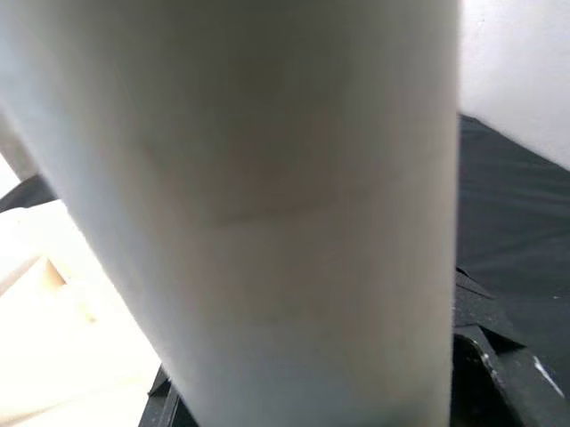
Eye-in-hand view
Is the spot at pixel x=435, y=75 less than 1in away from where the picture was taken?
no
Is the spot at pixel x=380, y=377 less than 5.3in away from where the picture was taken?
yes
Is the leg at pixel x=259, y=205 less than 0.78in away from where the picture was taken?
no
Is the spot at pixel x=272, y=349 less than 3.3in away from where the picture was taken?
yes
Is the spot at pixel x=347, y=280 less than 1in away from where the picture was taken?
no
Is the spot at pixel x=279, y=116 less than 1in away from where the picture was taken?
no
